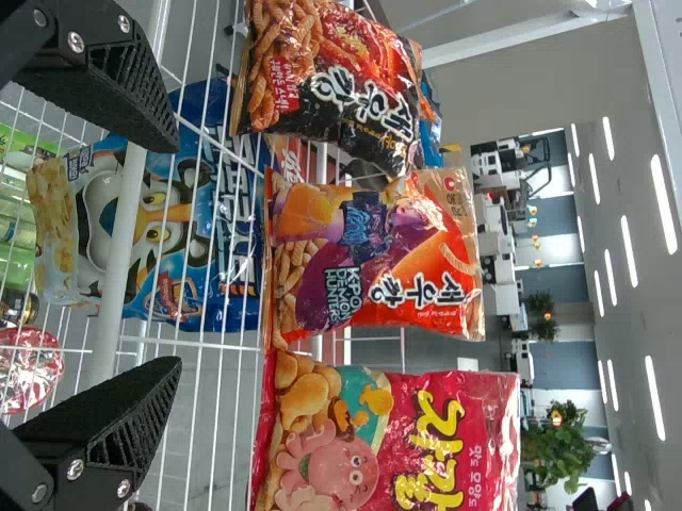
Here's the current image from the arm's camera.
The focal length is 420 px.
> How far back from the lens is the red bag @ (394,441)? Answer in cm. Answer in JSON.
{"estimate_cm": 33}
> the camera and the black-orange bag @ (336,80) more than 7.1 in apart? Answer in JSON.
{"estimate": true}
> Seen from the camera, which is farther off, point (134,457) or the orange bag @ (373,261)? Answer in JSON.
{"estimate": "orange bag @ (373,261)"}
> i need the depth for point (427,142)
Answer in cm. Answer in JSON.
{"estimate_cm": 164}
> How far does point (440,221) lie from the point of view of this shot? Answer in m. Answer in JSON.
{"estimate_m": 0.38}
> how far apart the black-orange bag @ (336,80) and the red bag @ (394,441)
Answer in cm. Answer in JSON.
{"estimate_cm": 32}
